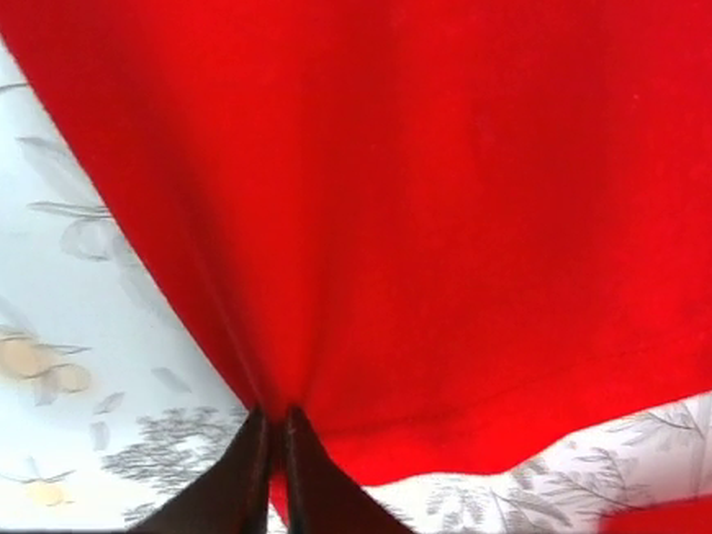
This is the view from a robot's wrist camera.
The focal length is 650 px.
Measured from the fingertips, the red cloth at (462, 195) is 6 centimetres away.
